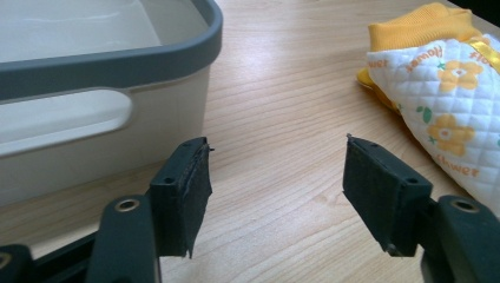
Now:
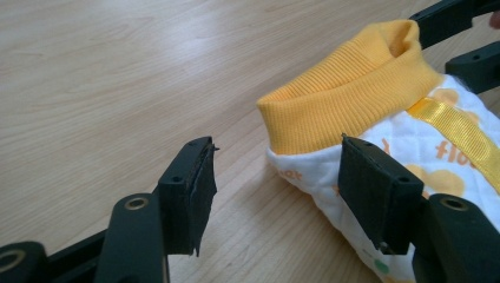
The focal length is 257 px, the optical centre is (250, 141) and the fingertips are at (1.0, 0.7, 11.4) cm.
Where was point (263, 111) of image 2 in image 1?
[372, 28]
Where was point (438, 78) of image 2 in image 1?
[478, 30]
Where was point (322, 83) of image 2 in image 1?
[406, 20]
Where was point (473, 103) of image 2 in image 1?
[499, 45]
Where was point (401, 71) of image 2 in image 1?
[455, 20]
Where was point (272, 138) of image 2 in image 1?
[373, 44]
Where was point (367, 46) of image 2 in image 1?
[437, 9]
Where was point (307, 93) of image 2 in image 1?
[399, 24]
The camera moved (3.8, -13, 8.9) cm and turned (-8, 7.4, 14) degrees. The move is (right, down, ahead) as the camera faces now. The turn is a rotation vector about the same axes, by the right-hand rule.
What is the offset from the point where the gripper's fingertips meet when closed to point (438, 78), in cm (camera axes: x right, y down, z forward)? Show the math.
In image 1: (478, 30)
Lens distortion: small
With the camera's turn undone = (478, 30) rotated by (8, -7.4, -14) degrees = (405, -51)
Disparity in y = -51 − 78 = -129 px
Pixels from centre = -51 − 141 = -192 px
Depth = (focal length × move down − pixels from centre × move ahead) ÷ disparity = (257 × (-13) − (-192) × 8.9) ÷ (-129) = (-3341 − (-1708.8)) ÷ (-129) = -1632.2 ÷ (-129) = 12.7 cm
Right of the camera = (x − centre x) × depth ÷ focal length = (438 − 250) × 12.7 ÷ 257 = 9.3 cm
Down from the camera = (y − centre y) × depth ÷ focal length = (78 − 141) × 12.7 ÷ 257 = -3.1 cm
Offset = (right, down, depth) − fingertips = (9.3, -3.1, 12.7) − (1.0, 0.7, 11.4) = (8.3, -3.8, 1.3) cm
Between the fingers? no
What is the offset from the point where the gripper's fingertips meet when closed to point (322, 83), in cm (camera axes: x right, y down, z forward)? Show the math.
In image 1: (406, 20)
Lens distortion: small
With the camera's turn undone = (406, 20) rotated by (8, -7.4, -14) degrees = (337, -50)
Disparity in y = -50 − 83 = -133 px
Pixels from centre = -50 − 141 = -191 px
Depth = (focal length × move down − pixels from centre × move ahead) ÷ disparity = (257 × (-13) − (-191) × 8.9) ÷ (-133) = (-3341 − (-1699.9)) ÷ (-133) = -1641.1 ÷ (-133) = 12.3 cm
Right of the camera = (x − centre x) × depth ÷ focal length = (322 − 250) × 12.3 ÷ 257 = 3.4 cm
Down from the camera = (y − centre y) × depth ÷ focal length = (83 − 141) × 12.3 ÷ 257 = -2.8 cm
Offset = (right, down, depth) − fingertips = (3.4, -2.8, 12.3) − (1.0, 0.7, 11.4) = (2.4, -3.5, 0.9) cm
Between the fingers? no
